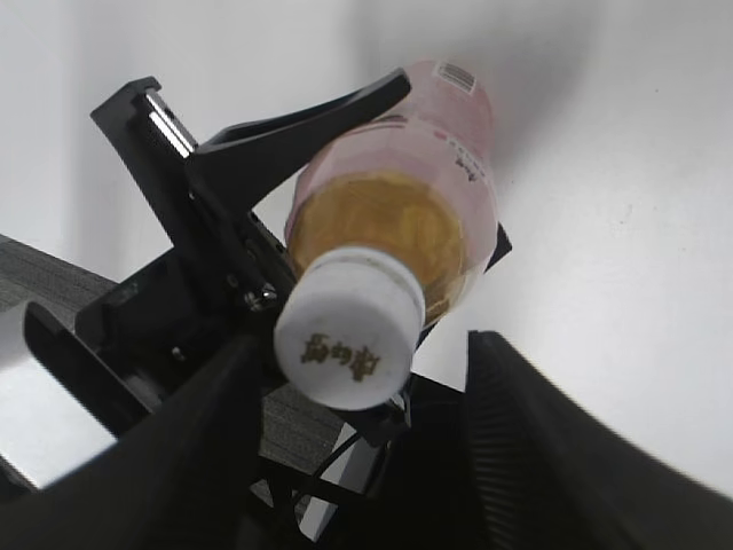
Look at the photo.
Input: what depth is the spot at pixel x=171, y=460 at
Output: Around 7.4 centimetres
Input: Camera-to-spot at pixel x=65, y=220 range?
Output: Around 47.2 centimetres
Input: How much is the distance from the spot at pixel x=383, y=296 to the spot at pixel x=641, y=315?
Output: Around 24.2 centimetres
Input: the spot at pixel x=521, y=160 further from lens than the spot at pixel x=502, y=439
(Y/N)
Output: Y
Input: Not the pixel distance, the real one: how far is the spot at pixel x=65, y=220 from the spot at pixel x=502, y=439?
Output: Around 47.1 centimetres
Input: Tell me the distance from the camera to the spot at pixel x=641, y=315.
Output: Around 29.9 centimetres
